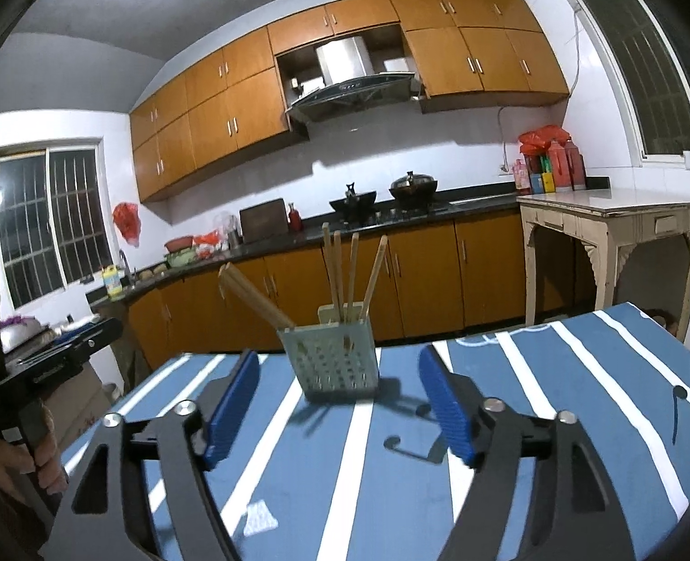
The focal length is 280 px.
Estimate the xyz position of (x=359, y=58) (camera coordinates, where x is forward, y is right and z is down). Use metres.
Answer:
(1.396, 0.101, -1.468)

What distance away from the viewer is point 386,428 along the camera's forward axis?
33.9 centimetres

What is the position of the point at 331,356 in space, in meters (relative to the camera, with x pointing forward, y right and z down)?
(0.392, -0.020, 0.111)

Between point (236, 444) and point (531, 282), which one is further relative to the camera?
point (531, 282)

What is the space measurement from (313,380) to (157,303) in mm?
1704

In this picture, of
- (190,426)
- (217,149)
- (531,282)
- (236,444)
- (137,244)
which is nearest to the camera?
(190,426)

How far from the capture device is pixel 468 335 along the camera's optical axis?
159.1 cm

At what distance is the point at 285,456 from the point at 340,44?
83.51 inches

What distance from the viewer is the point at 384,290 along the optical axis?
1588mm

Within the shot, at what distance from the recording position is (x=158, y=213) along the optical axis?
224.1 centimetres

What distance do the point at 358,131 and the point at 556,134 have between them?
1489 millimetres

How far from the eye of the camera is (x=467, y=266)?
1445mm

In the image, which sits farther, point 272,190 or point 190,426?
point 272,190

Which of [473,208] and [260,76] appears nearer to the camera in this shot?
[473,208]

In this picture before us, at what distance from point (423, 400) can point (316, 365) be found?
0.170 meters

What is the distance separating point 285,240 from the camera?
178.4 cm

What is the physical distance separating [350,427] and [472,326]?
4.769ft

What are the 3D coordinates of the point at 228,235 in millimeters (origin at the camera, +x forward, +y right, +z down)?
(2199, -995, -381)

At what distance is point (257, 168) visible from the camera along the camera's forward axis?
207.6 centimetres

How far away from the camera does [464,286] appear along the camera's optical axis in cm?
148.6

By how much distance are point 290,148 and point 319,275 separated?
1.103 m

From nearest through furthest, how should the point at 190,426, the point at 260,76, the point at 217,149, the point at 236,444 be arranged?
the point at 190,426
the point at 236,444
the point at 260,76
the point at 217,149

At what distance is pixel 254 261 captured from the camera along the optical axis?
66.20 inches
